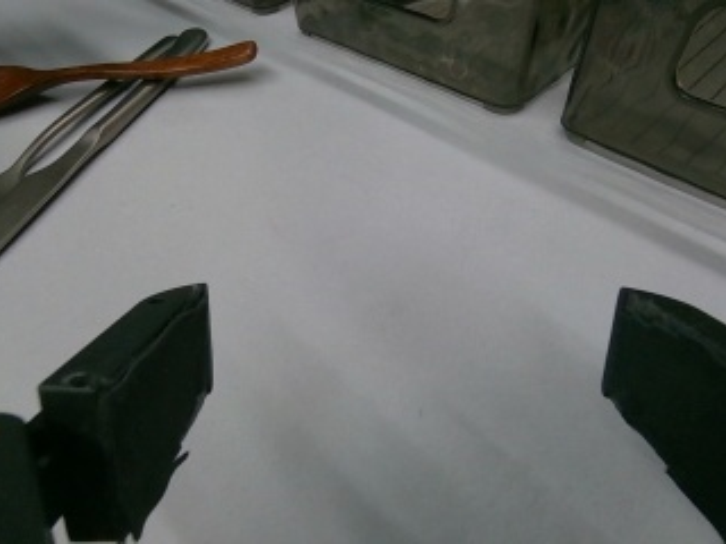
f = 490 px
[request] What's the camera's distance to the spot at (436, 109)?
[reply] Roughly 22.5cm.
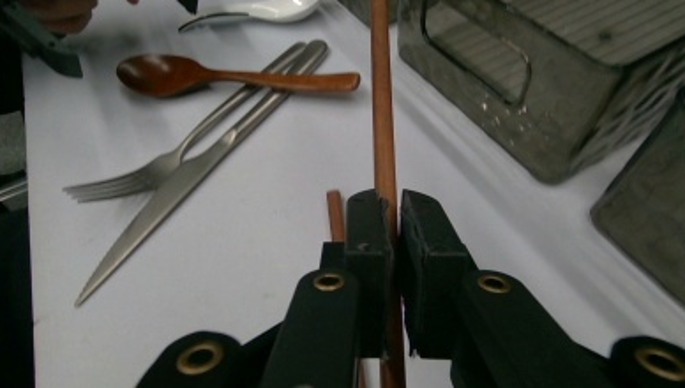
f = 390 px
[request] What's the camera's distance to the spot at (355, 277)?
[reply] Roughly 7.0cm.
